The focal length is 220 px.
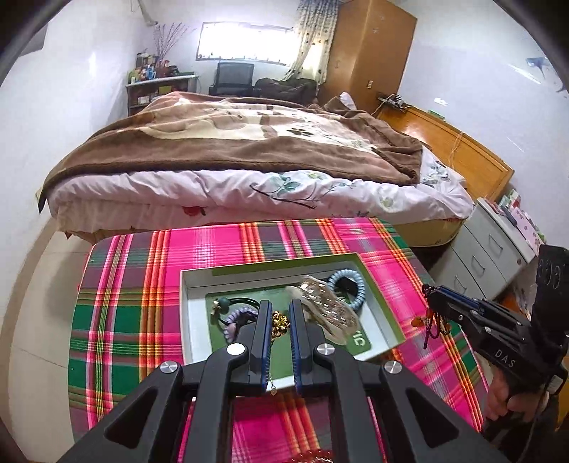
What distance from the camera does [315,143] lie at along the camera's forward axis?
2.933 feet

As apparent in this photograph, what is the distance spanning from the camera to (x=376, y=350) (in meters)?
0.239

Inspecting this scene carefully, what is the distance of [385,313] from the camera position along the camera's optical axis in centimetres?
25.4

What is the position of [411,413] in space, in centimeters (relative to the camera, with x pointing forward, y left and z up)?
(4.2, -3.8, -4.8)

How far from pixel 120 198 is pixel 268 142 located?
1.830 ft

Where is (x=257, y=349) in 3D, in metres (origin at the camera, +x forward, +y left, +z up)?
(0.081, 0.010, -0.040)

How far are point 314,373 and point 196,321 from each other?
7.77 inches

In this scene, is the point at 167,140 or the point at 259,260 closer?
the point at 259,260

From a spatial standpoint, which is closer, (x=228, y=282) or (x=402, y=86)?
(x=228, y=282)

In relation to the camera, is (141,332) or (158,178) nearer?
(141,332)

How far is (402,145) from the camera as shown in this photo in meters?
1.112

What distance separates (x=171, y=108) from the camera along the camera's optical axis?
788 mm

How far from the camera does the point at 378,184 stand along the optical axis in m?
0.735

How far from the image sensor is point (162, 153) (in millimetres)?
567

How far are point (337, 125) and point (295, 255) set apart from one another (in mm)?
1395

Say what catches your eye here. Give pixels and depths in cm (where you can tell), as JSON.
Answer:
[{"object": "purple coil tie", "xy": [233, 316]}, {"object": "gold chain", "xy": [279, 322]}, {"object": "bed", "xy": [231, 150], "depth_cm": 67.2}, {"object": "blue coil tie", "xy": [347, 285]}, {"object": "green box", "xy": [270, 265], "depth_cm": 27.2}, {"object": "red bracelet", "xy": [313, 456]}]

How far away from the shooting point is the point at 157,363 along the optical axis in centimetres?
18.3

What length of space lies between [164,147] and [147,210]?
0.810 ft
